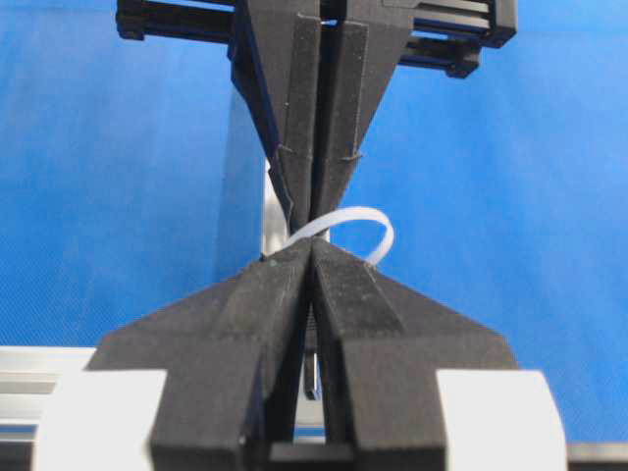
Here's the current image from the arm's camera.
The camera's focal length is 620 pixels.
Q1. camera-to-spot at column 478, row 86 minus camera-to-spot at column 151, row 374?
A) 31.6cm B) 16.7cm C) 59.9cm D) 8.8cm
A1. A

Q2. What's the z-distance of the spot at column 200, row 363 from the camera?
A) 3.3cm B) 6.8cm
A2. B

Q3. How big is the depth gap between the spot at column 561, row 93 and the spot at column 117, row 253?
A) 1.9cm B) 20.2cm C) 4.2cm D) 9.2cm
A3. D

